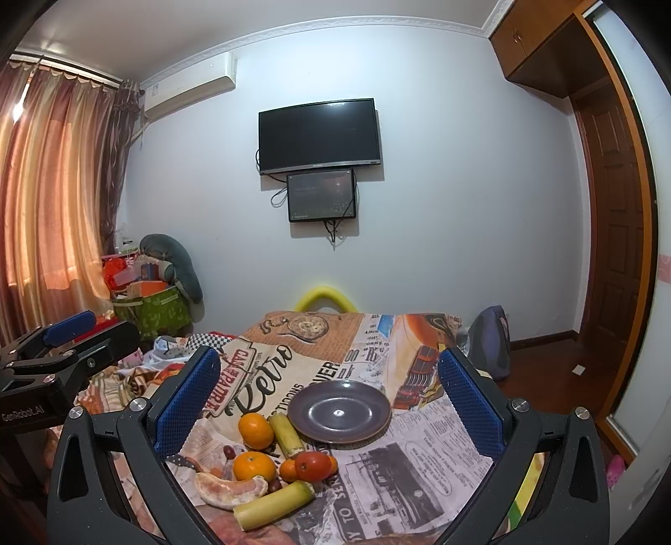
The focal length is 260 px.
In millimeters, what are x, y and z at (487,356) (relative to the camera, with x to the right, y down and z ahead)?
(927, 450, 1243)

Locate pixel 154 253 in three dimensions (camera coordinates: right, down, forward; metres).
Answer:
(-1.208, -0.173, 1.524)

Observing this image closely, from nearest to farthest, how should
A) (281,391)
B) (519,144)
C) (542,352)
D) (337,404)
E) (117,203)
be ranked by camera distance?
(337,404) → (281,391) → (519,144) → (542,352) → (117,203)

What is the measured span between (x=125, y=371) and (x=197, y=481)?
67.1 cm

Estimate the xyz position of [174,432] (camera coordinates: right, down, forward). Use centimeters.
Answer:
(-5.5, 5.6, 6.9)

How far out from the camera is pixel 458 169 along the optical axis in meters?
1.36

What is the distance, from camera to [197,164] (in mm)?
1557

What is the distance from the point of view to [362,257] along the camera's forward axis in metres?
1.54

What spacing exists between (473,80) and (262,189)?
1.68 meters

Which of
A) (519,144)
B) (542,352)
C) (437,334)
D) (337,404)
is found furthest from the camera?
(542,352)

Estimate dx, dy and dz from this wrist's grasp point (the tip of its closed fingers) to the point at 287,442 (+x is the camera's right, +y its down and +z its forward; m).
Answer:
(-0.065, 0.224, 0.221)

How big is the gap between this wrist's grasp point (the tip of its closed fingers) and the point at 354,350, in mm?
599

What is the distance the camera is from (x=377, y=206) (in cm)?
147.4

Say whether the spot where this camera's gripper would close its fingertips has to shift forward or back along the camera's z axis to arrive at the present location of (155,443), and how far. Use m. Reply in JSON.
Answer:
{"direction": "back", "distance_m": 0.071}

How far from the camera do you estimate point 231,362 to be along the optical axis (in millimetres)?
626

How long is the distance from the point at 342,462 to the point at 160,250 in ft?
5.66

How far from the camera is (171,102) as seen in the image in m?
1.41

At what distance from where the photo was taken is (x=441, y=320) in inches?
30.99

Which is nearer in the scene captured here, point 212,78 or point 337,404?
point 337,404

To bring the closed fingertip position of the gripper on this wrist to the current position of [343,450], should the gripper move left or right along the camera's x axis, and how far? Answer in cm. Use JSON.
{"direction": "right", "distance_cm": 2.5}

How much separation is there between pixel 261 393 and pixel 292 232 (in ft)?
3.87

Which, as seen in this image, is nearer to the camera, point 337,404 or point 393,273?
point 337,404

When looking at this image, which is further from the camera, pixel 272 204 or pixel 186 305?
pixel 186 305

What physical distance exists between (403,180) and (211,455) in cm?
154.6

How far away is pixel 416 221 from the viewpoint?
4.794 feet

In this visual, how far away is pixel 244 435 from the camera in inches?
13.82

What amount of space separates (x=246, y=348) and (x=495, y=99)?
6.812 feet
